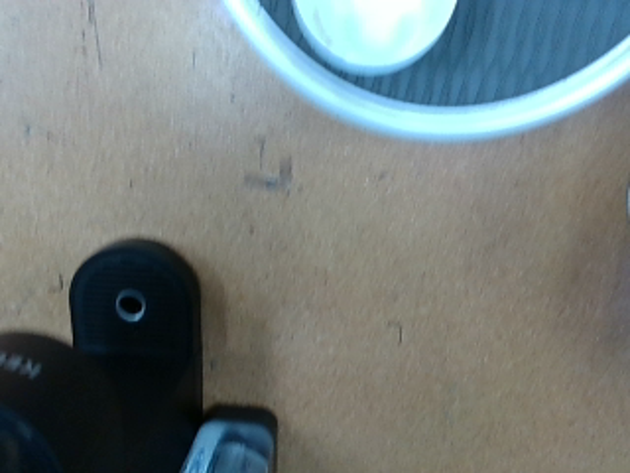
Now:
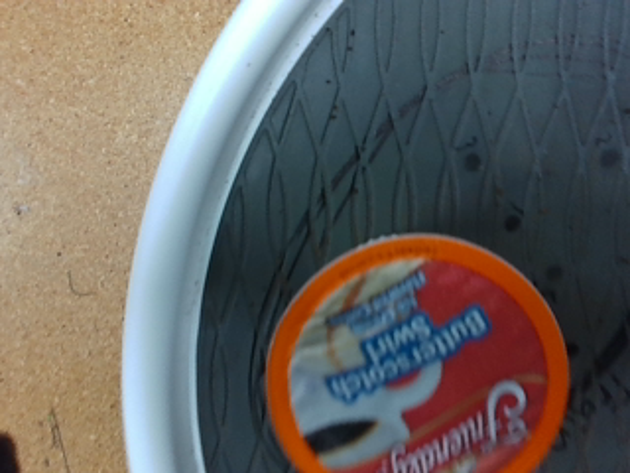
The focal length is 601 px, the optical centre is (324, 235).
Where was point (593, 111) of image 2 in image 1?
out of view
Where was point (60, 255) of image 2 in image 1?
out of view
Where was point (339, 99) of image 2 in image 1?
out of view
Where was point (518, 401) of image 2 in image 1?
out of view
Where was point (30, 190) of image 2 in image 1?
out of view
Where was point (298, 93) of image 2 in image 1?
out of view
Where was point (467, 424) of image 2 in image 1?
out of view
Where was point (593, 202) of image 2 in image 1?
out of view
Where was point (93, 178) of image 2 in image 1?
out of view
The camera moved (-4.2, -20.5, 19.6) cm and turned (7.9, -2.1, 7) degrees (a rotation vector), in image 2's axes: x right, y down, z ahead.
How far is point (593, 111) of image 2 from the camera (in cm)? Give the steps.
In image 1: out of view, so can't triangulate
Estimated depth ≈ 13.6 cm
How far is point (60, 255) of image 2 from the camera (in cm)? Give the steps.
In image 1: out of view, so can't triangulate
Estimated depth ≈ 33.9 cm
